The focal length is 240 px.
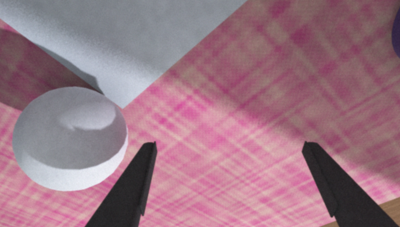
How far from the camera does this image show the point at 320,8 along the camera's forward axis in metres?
0.091

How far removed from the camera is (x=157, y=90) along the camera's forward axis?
0.115m

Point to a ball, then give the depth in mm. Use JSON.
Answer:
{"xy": [69, 138], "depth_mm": 83}

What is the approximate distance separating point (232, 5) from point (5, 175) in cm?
17.3

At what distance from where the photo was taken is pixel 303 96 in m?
0.116

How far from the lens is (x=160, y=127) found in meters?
0.129

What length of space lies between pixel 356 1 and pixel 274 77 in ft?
0.130

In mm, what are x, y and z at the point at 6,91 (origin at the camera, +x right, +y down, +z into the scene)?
(-93, -10, 116)

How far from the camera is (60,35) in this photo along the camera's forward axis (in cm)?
9.7

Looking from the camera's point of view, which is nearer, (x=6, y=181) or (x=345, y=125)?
(x=345, y=125)

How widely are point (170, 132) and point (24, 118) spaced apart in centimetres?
6.5

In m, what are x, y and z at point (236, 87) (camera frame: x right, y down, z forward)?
(0.017, -0.012, 0.113)

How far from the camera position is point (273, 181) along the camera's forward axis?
0.155 m

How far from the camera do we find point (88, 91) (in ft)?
0.318

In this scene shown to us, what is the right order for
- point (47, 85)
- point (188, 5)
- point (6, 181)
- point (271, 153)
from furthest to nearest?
point (6, 181)
point (271, 153)
point (47, 85)
point (188, 5)

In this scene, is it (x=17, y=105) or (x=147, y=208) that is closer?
(x=17, y=105)

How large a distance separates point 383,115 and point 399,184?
6.5 cm

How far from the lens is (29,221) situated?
19.4 cm
